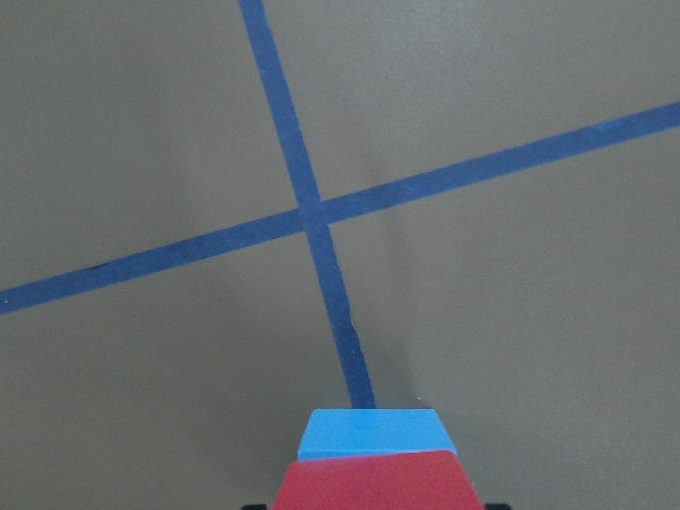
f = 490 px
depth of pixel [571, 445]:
200 mm
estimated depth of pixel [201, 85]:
212 mm
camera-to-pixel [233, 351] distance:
208 mm
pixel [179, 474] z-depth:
207 mm
